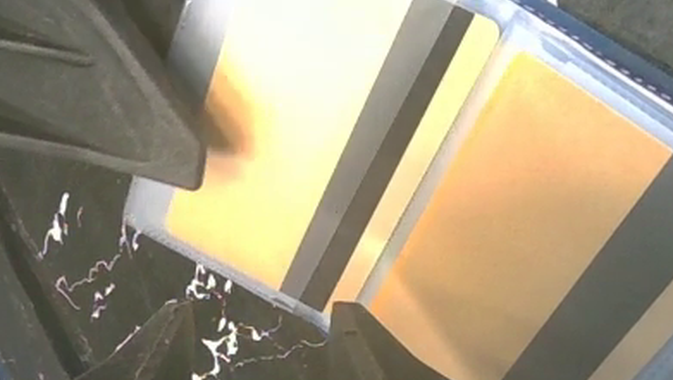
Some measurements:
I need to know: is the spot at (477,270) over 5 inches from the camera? Yes.
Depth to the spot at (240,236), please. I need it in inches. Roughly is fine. The spot at (240,236) sits about 7 inches away.
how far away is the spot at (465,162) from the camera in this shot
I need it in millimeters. About 157 millimeters.
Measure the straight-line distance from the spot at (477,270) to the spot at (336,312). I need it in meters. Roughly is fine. roughly 0.04 meters
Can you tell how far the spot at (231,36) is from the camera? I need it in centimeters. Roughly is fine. It's roughly 17 centimeters from the lens.
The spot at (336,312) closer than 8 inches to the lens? Yes.
